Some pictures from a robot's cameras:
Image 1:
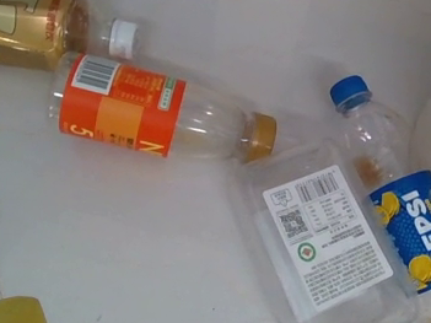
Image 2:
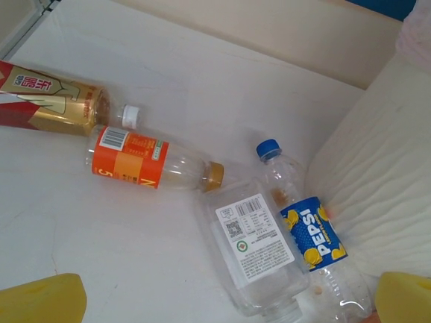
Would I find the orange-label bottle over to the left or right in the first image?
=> left
